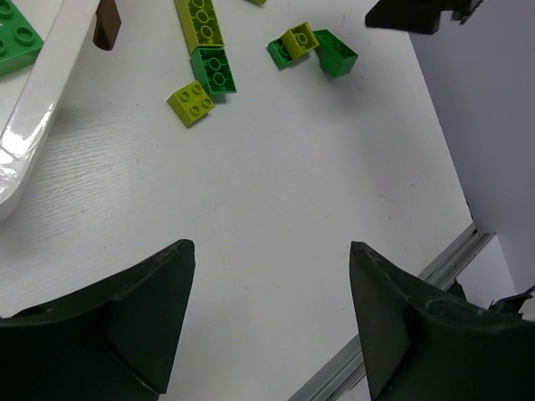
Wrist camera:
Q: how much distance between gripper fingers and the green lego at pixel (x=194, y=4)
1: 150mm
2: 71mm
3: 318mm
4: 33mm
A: 3: 318mm
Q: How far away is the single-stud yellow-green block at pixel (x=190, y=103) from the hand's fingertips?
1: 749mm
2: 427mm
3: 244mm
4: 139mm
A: 3: 244mm
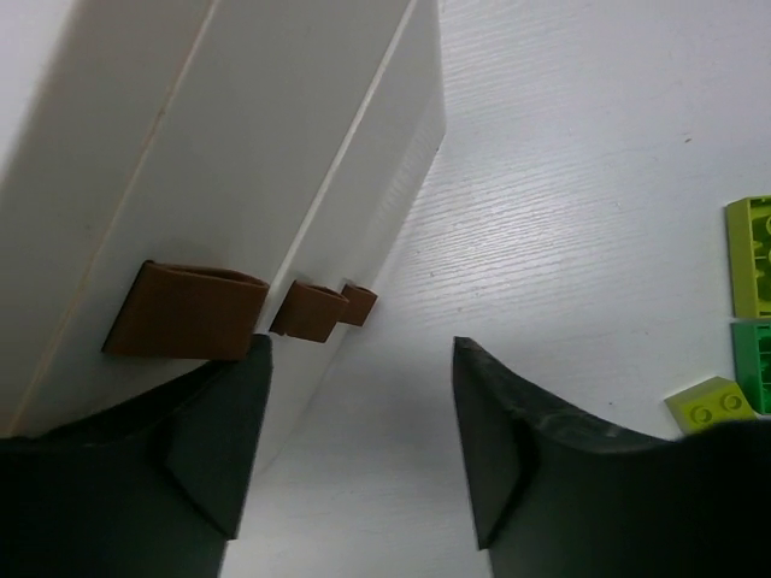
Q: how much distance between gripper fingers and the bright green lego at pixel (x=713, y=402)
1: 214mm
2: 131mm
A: 1: 214mm
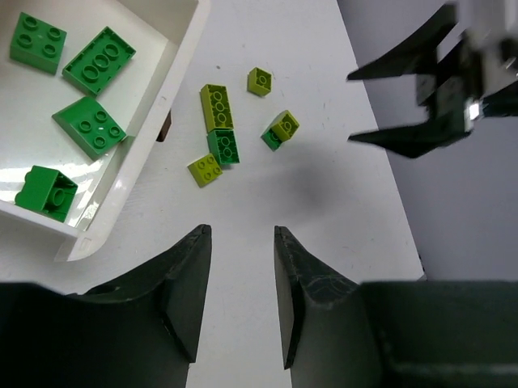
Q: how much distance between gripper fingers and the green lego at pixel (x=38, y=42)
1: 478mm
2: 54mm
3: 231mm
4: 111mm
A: 3: 231mm
